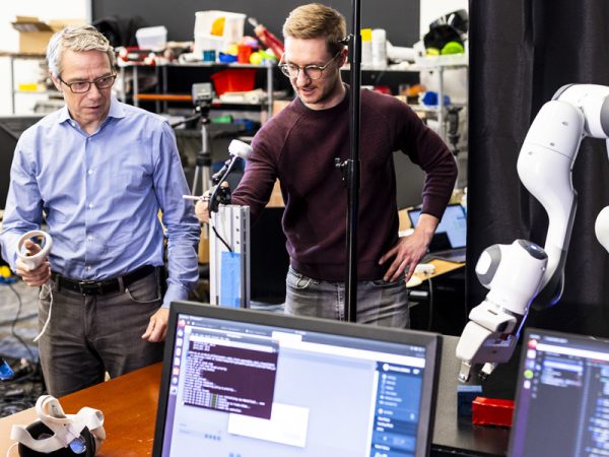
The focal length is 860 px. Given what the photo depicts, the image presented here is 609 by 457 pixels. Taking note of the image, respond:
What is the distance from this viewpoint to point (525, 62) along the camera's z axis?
7.03 feet

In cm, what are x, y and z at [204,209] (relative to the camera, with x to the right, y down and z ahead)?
(-21, -4, 179)

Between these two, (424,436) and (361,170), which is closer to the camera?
(424,436)

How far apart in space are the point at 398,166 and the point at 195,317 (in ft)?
10.3

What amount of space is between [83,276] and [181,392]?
3.70 feet

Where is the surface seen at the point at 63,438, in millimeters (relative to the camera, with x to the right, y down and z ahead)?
(-421, 366, 1496)

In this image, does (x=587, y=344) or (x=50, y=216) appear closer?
(x=587, y=344)

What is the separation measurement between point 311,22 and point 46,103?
5683mm

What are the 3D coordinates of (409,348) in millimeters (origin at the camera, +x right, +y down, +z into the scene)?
(132, 152, 1080)

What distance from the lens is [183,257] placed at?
225cm

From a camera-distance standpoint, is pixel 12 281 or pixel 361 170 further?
pixel 12 281

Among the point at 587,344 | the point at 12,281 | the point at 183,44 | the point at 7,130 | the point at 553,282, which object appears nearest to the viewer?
the point at 587,344

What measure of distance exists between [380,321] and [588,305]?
1.77 ft

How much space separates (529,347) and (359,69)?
836 millimetres

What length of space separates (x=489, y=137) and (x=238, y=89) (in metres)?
4.58

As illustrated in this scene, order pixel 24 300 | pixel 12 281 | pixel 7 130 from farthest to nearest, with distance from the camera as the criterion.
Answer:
pixel 24 300 > pixel 12 281 > pixel 7 130

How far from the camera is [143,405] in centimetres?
179

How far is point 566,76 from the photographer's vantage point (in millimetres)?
2119

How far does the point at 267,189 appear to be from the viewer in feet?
7.46

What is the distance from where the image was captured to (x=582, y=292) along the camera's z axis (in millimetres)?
2162

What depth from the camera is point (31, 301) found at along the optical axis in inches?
224

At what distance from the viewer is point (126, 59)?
6645 millimetres

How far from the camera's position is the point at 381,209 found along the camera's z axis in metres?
2.29
